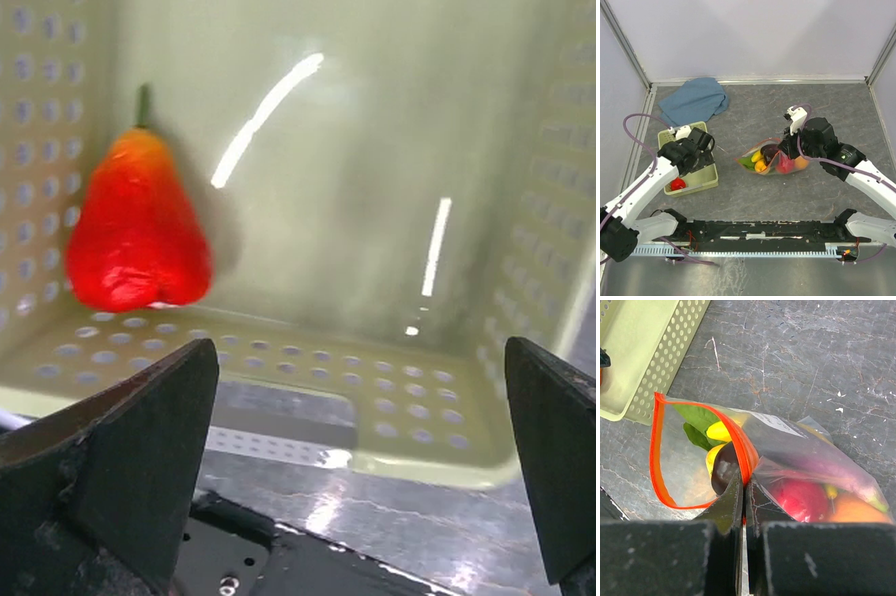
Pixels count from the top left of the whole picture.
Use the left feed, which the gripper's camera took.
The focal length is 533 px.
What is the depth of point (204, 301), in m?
0.262
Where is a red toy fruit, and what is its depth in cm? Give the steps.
Location: (138, 222)
Opposite edges: (73, 230), (182, 189)
Size in pixels = sqrt((182 - 73)**2 + (230 - 189)**2) = 116 px
Real size ~ 4.4 cm
Distance = focal length * real size / size in pixels = 533 * 4.4 / 116 = 20.2 cm
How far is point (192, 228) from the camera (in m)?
0.218
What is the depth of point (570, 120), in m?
0.197
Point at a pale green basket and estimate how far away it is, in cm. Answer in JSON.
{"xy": [372, 427], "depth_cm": 20.9}
